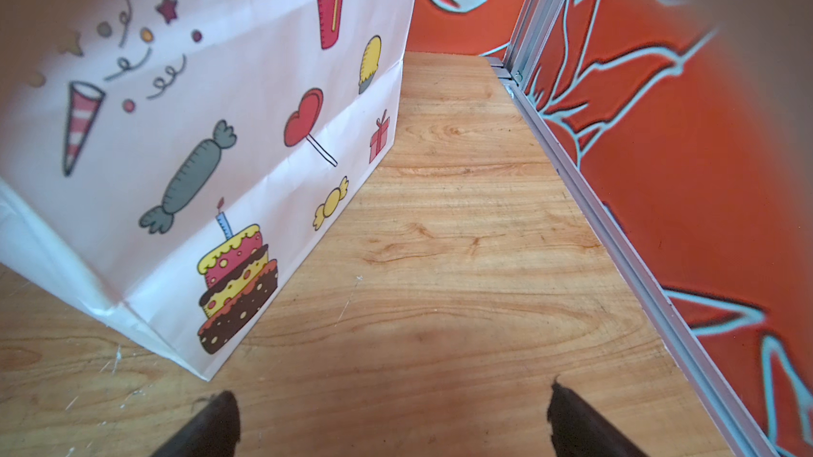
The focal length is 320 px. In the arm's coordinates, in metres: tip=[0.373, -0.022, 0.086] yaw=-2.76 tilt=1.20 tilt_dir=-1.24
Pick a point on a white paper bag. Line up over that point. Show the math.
White paper bag: pixel (198, 128)
Where the gripper would land: (375, 455)
Offset right in the picture ≈ -0.068 m
Offset up in the picture ≈ 0.061 m
Picture right, in the arm's axes = (cos(yaw), sin(yaw)) = (cos(-2.76), sin(-2.76)) = (-0.928, -0.372)
Picture up, in the arm's axes = (-sin(yaw), cos(yaw)) = (0.372, -0.928)
Move = offset right * picture right + offset up * picture up = -0.068 * (-0.928, -0.372) + 0.061 * (0.372, -0.928) = (0.086, -0.031) m
Goal = tip + move = (0.373, -0.022) + (0.086, -0.031) = (0.459, -0.053) m
Distance to move = sqrt(0.086^2 + (-0.031)^2) = 0.091 m
Lined up to begin with (within 0.02 m)? 0.091 >= 0.02, so no
